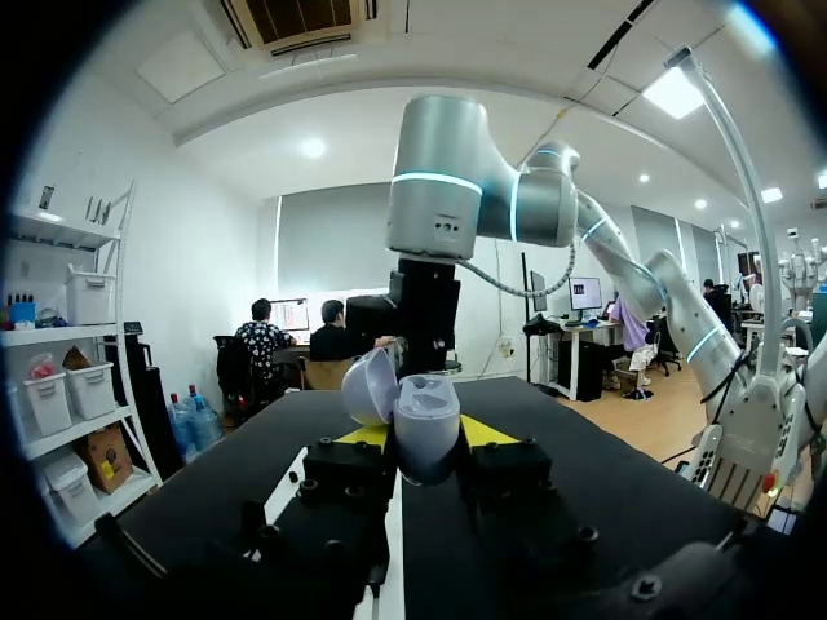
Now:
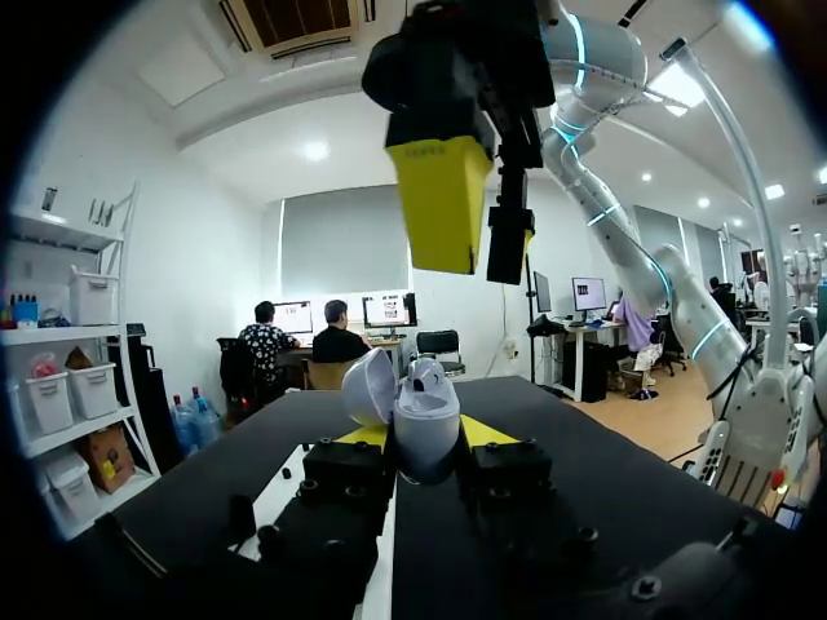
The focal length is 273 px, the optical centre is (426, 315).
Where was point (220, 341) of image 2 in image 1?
[216, 339]
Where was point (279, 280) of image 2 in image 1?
[276, 277]
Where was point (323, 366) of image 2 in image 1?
[320, 364]
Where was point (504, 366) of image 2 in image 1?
[500, 364]
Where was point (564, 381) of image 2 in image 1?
[559, 380]
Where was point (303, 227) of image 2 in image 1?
[300, 224]
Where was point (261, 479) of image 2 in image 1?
[266, 482]
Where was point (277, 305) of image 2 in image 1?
[273, 302]
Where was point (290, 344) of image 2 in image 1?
[286, 341]
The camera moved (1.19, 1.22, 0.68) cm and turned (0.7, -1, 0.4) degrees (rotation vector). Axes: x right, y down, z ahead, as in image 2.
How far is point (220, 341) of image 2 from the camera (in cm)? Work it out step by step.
In image 1: (216, 339)
Lens distortion: too large to triangulate
Depth ≈ 175.0 cm
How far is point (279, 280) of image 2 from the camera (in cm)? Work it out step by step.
In image 1: (276, 277)
Lens distortion: too large to triangulate
Depth ≈ 289.0 cm
